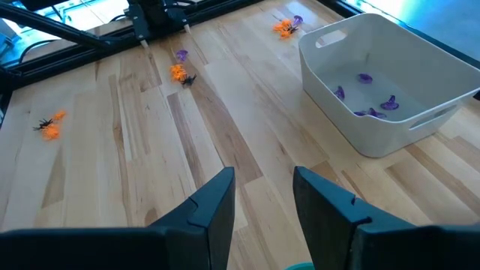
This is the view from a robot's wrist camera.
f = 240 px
How far is it, along the gripper's heading, from the fingertips to the white bin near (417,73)? (Unit: inches)
9.8 inches
Is it a move to the right to line the TCP up with the white bin? Reply YES or NO.
YES
From the wrist camera's point of view, how high or low is the white bin relative to the gripper's aim? (Unit: inches)
up: 0.7 inches
